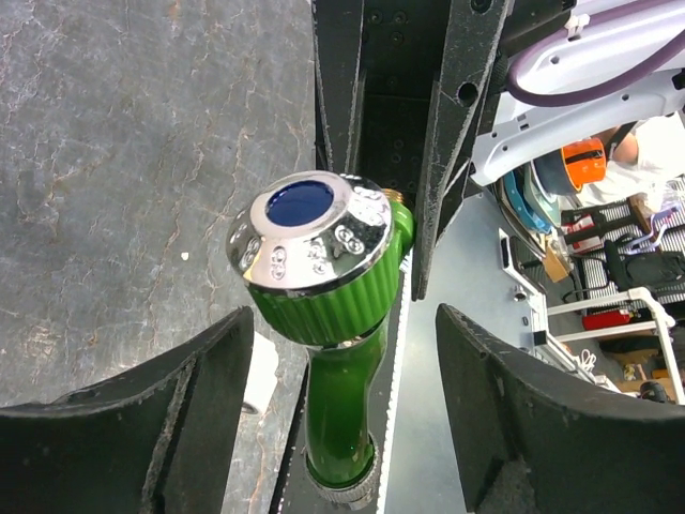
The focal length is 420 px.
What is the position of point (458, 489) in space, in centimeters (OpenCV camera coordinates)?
(13.5, 28.3, 50.9)

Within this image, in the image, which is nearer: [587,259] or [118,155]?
[118,155]

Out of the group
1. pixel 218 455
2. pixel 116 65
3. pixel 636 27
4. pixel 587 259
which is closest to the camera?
pixel 218 455

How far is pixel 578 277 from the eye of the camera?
3634mm

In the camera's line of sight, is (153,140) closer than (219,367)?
No

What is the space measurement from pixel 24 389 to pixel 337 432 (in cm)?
23.5

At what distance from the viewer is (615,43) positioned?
0.296 meters

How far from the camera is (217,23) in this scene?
46.1 cm

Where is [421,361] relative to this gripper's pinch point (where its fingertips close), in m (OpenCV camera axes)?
(0.094, 0.113, 0.387)

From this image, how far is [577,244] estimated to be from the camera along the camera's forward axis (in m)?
3.620

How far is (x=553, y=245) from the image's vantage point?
3039mm

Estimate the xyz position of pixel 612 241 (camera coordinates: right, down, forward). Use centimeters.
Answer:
(221.1, -14.2, 347.9)

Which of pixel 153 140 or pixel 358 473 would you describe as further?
pixel 153 140

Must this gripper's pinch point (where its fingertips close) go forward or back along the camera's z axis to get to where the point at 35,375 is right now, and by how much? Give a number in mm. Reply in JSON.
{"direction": "forward", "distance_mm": 104}

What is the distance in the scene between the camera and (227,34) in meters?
0.466

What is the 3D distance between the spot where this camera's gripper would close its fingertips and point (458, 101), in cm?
9.2

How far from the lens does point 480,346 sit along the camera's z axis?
0.100m

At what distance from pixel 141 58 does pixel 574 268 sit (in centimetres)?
385.1

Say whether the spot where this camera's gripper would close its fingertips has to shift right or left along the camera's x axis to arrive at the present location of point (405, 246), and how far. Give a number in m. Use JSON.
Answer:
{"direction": "right", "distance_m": 0.023}

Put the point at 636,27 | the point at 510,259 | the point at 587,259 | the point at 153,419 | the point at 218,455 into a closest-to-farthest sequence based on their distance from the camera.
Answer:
the point at 153,419 < the point at 218,455 < the point at 636,27 < the point at 510,259 < the point at 587,259

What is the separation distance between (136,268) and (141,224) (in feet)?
0.121

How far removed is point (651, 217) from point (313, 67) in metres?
3.532

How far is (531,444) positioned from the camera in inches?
2.77

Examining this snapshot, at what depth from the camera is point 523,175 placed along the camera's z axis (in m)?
0.847

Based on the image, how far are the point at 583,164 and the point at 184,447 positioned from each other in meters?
0.897

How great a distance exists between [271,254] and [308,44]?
0.577 m

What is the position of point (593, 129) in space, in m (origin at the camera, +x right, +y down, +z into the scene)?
(0.241, -0.128, 0.409)
